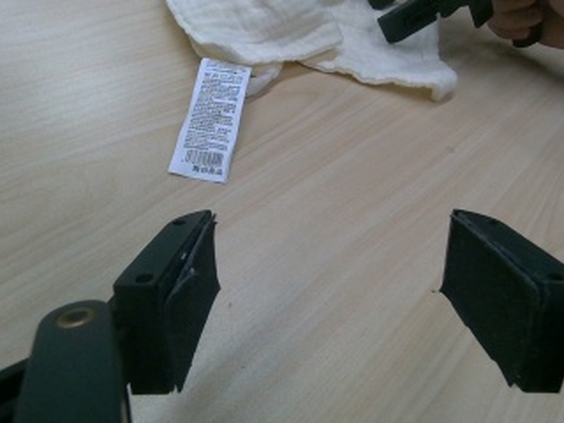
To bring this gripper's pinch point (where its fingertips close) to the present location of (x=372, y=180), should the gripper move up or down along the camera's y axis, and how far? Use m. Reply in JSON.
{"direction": "up", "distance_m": 0.025}

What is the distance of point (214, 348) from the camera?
0.146 metres

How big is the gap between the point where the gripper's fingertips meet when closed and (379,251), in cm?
8.1

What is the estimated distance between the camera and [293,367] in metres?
0.147

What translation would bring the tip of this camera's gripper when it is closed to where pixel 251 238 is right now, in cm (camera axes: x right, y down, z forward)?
(-2.7, 0.5, 6.4)

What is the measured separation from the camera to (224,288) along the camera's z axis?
0.161m

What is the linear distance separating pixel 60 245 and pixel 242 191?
8.2 cm

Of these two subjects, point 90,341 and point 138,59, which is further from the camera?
point 138,59

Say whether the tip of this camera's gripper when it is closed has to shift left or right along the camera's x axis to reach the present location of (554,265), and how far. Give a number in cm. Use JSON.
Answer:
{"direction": "right", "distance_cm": 3.7}

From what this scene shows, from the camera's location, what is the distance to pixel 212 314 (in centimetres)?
15.4

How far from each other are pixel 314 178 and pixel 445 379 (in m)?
0.113

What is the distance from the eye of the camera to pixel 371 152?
0.227 metres

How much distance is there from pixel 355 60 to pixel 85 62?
18.0cm

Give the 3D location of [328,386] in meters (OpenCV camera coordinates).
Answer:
(0.018, 0.067, 0.145)

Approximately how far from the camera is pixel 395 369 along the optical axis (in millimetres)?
153

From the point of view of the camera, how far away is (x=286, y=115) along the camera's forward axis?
233mm

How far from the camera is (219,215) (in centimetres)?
18.2

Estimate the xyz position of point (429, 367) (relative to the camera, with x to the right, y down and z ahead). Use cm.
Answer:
(6.1, 6.5, 15.6)

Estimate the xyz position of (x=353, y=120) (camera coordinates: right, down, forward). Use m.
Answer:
(0.045, -0.058, 0.242)

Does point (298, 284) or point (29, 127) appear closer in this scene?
point (298, 284)

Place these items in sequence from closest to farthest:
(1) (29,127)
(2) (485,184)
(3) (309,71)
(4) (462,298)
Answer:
1. (4) (462,298)
2. (1) (29,127)
3. (2) (485,184)
4. (3) (309,71)

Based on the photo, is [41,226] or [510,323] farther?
[41,226]

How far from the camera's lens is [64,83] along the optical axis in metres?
0.215

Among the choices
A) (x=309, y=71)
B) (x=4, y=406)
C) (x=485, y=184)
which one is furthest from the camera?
(x=309, y=71)

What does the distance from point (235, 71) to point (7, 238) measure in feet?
0.465
